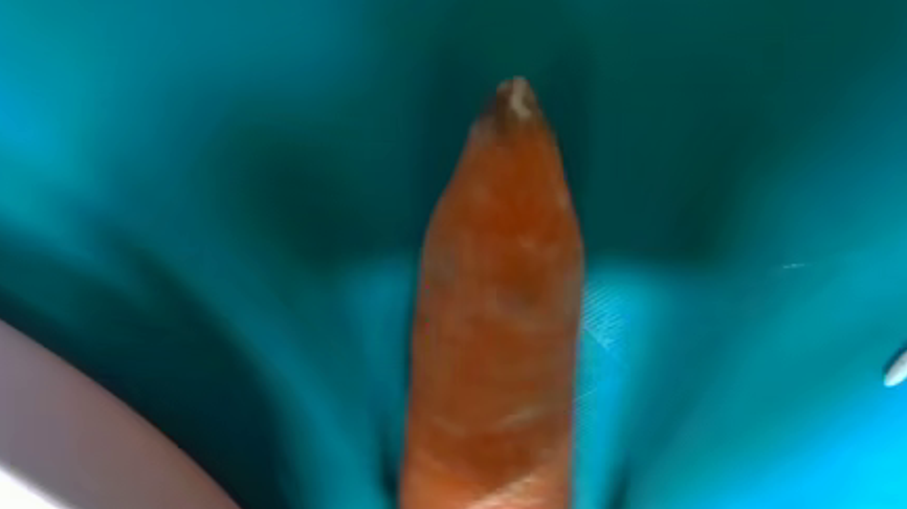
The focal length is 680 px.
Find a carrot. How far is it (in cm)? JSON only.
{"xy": [484, 489], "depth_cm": 6.9}
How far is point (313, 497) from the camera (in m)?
0.094
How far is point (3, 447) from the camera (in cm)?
5.8
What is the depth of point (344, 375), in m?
0.079
